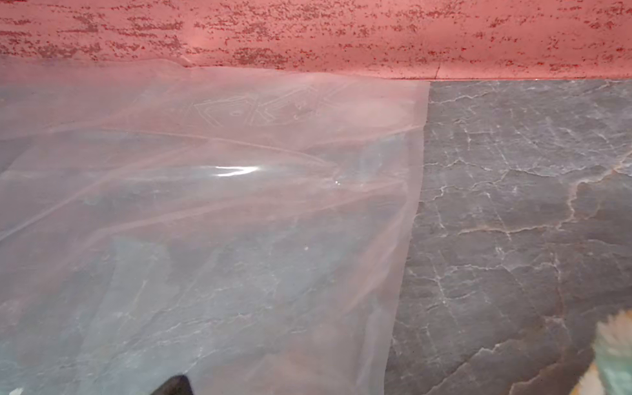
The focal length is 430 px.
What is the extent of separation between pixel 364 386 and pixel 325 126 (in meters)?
0.21

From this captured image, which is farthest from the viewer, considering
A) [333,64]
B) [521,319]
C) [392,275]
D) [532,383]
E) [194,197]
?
[333,64]

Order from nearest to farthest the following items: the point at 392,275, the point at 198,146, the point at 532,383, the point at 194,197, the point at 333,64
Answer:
the point at 532,383, the point at 392,275, the point at 194,197, the point at 198,146, the point at 333,64

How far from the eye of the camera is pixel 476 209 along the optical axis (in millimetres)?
287

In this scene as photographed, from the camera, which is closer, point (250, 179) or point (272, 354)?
point (272, 354)

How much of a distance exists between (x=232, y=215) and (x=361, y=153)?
10.3cm

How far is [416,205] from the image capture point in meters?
0.30

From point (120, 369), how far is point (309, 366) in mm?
95

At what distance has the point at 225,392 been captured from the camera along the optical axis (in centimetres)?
23.6

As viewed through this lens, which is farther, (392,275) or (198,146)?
(198,146)

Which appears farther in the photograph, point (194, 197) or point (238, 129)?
point (238, 129)

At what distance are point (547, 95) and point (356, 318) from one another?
0.27 metres

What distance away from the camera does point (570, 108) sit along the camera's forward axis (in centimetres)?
34.7

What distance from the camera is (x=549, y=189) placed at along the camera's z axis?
0.29 m

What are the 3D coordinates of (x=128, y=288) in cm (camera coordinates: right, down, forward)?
(-10.3, 4.8, 29.3)

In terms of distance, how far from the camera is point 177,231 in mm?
320

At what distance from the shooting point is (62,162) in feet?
1.28

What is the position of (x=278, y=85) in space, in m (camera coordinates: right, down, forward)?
(-0.031, -0.098, 0.417)

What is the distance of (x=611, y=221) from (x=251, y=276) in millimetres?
235

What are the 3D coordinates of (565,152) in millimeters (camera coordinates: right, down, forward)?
(199, -33, 311)

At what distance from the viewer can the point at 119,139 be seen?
403mm

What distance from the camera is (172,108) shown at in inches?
16.59

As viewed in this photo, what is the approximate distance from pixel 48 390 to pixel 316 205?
16.1 centimetres
